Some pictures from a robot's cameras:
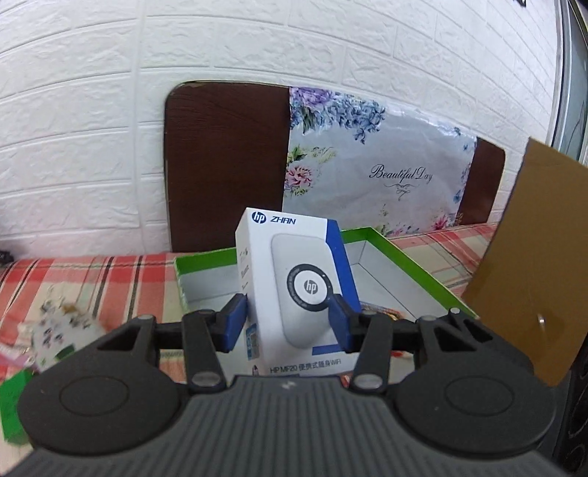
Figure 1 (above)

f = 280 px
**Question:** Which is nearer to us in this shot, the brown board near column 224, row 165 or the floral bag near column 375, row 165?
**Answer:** brown board

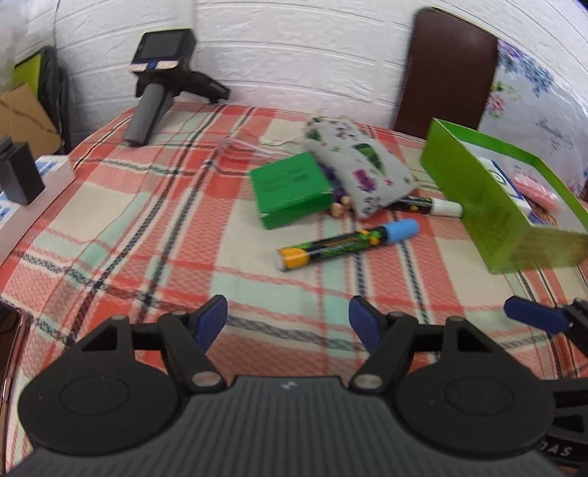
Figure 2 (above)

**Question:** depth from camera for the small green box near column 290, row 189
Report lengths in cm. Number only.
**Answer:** 21.2

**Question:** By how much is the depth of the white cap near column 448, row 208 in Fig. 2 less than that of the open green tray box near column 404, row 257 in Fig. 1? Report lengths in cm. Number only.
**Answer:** 8.1

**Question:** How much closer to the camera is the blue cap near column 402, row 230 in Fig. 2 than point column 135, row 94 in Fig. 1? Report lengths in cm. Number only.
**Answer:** 5.8

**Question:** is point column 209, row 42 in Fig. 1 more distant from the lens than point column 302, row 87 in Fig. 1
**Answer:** Nope.

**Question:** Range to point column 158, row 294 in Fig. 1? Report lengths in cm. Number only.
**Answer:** 30.7

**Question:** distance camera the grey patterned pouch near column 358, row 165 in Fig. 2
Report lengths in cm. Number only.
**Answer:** 23.6

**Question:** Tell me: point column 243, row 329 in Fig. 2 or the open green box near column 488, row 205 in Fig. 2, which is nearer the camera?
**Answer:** point column 243, row 329 in Fig. 2

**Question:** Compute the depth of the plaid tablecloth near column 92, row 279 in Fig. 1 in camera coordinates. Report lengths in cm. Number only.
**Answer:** 30.1

